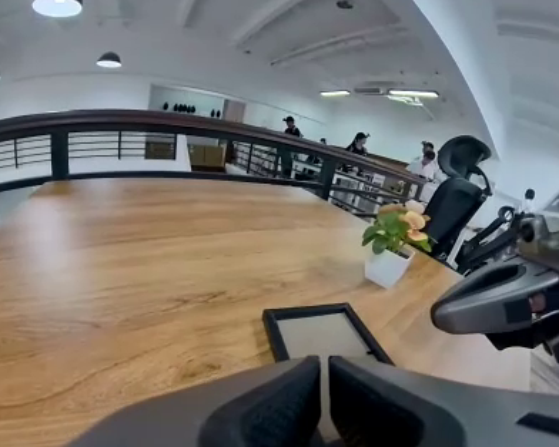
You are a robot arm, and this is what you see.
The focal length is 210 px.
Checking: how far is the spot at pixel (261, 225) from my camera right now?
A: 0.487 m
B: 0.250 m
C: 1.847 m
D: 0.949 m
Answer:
A: 0.487 m
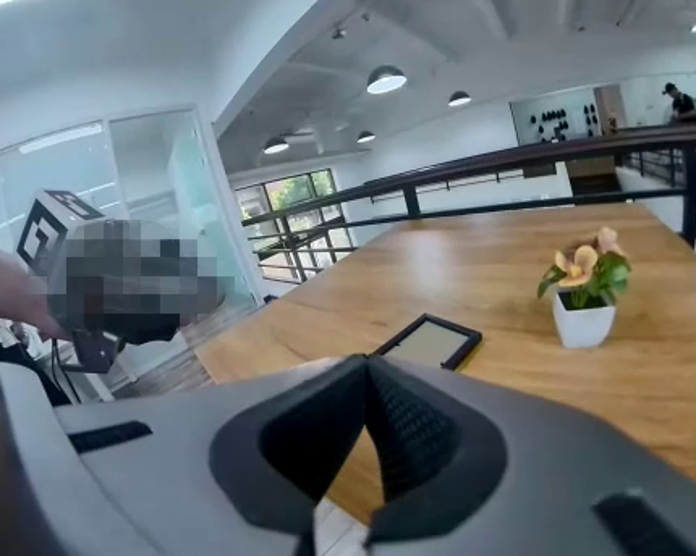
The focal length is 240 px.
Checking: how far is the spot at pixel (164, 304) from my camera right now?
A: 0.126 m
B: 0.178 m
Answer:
B: 0.178 m
